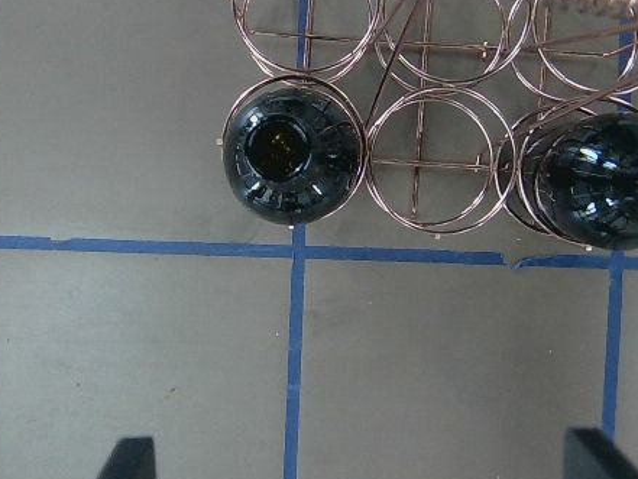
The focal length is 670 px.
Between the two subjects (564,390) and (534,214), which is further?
(564,390)

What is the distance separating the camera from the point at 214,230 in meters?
0.509

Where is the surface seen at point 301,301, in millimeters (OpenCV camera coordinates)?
(-13, 47, 513)

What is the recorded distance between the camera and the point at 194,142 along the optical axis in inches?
19.77

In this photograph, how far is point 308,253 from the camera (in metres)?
0.509

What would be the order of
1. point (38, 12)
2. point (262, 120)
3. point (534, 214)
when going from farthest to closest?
point (38, 12), point (534, 214), point (262, 120)

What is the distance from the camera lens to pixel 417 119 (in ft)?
1.621

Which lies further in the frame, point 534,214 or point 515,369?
point 515,369

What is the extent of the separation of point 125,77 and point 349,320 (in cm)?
25.1

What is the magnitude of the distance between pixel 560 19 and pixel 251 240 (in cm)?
28.3

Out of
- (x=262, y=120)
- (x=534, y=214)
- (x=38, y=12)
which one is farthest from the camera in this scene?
(x=38, y=12)

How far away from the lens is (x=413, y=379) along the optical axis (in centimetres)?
51.7

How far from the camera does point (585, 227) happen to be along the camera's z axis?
34.3cm

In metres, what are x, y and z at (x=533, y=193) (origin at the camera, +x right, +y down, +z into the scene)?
(0.123, -0.027, 0.385)

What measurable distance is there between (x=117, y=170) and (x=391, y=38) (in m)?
0.229

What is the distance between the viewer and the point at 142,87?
0.498m

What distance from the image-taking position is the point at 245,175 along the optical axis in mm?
334

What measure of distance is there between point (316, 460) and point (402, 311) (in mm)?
133

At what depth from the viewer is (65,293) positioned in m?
0.516

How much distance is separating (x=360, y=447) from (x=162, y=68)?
1.069 ft

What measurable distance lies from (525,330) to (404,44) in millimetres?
234

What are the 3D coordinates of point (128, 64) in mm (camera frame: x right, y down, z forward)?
(-145, -132, 497)

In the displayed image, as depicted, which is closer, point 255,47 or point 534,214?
point 534,214
